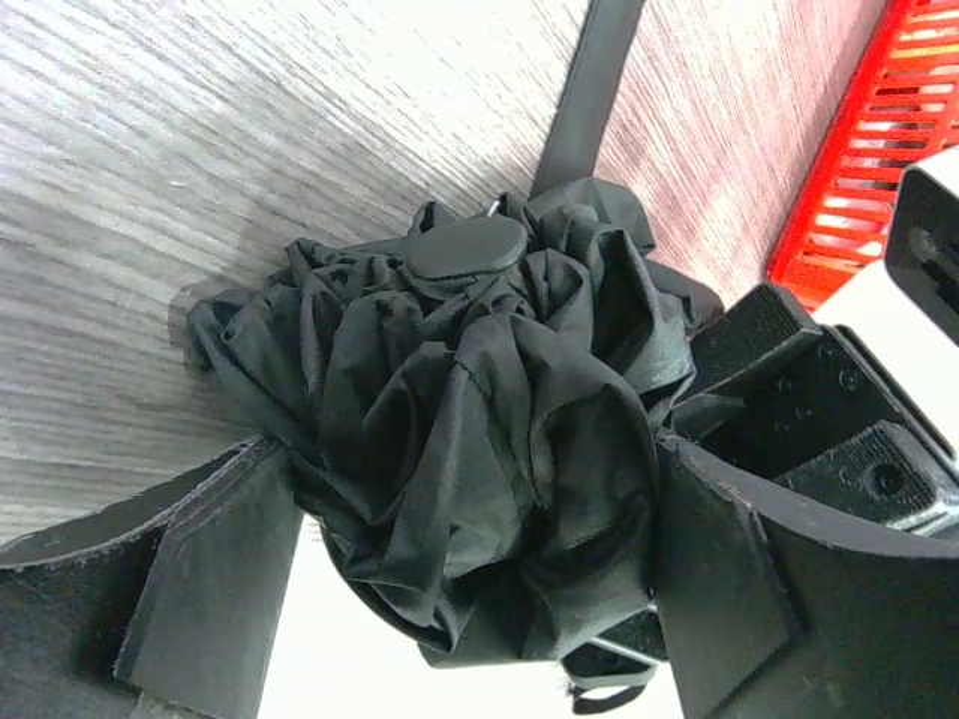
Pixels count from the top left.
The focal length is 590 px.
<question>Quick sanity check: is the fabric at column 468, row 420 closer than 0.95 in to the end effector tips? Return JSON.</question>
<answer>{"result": false}</answer>
